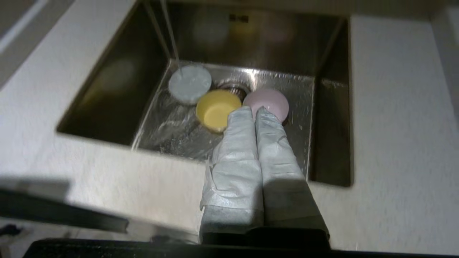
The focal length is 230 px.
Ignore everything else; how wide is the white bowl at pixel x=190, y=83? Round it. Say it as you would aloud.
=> Twelve centimetres
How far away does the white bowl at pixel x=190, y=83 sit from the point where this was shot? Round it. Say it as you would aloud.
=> Sixty-one centimetres
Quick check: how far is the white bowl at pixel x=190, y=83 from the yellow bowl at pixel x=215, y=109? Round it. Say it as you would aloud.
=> Ten centimetres
